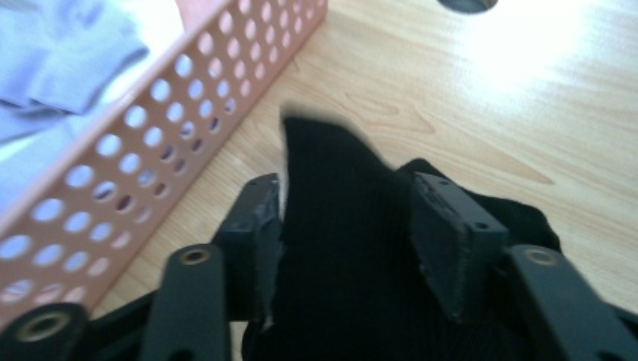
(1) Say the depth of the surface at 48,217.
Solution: 116 millimeters.
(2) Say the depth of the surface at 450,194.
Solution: 87 millimeters.
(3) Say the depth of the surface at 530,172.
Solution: 189 millimeters.
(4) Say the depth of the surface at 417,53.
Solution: 230 millimeters.
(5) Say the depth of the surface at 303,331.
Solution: 150 millimeters.
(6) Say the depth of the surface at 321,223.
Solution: 176 millimeters.
